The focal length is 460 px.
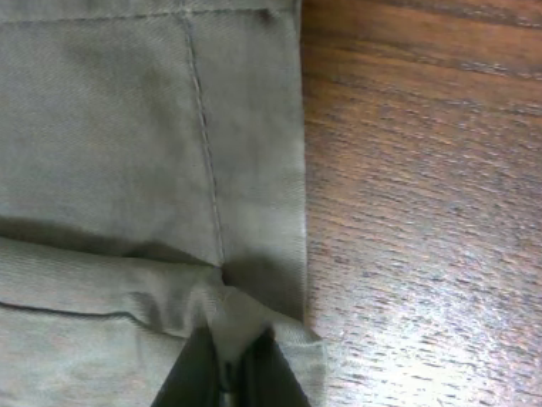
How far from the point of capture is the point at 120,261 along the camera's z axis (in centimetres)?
10.4

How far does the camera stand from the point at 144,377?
0.115 m

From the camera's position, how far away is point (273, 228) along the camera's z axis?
0.097 metres

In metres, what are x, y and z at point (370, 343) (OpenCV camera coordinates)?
(0.022, 0.032, 0.108)

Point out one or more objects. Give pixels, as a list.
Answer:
- cloth (234, 315)

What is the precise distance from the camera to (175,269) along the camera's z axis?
10.3 cm

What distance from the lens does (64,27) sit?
8.3 cm

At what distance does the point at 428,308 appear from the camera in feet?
0.339

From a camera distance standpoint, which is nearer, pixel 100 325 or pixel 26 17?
pixel 26 17

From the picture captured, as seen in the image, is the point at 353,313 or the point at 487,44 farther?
the point at 353,313

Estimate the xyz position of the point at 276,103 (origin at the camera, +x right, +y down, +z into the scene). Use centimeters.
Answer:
(0.1, -1.9, 8.6)

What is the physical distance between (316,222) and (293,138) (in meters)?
0.019

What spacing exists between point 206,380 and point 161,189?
42 mm

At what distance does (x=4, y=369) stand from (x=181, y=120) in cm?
9.3

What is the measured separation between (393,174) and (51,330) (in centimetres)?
9.1

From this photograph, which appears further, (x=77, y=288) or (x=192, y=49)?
(x=77, y=288)

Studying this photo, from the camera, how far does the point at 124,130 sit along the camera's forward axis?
0.091 metres

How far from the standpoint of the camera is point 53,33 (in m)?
0.084
